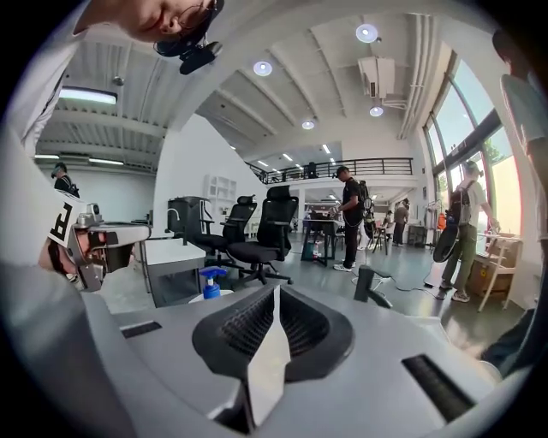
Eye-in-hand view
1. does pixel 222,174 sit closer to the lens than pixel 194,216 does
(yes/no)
no
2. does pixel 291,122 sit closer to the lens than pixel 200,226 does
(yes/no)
no
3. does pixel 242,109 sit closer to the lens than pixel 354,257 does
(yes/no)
no
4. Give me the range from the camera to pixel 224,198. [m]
3.7 meters
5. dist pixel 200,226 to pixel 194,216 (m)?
0.2 meters
